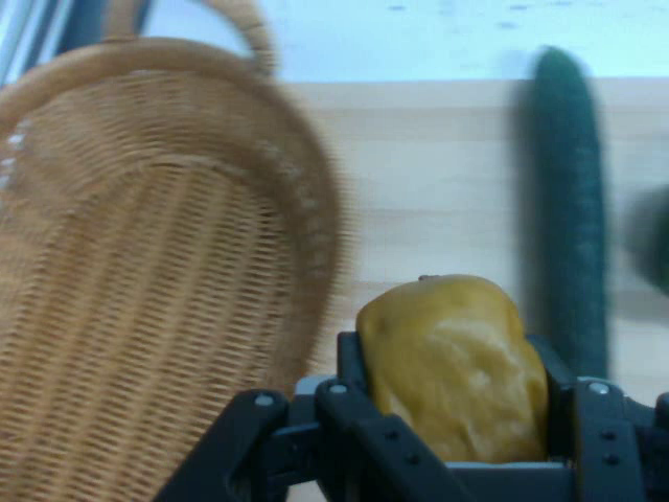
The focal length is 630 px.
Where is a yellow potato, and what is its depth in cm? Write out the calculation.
Pixel: (456, 365)
Edges: (369, 375), (544, 365)
Apparent span = √((544 - 369)² + (375 - 365)²) = 175 px
True span ≈ 4.2 cm
Distance from the camera = focal length × true span / apparent span = 630 × 4.2 / 175 = 15.1 cm
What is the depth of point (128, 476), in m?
0.375
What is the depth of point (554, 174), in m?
0.350
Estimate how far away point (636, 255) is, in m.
0.368
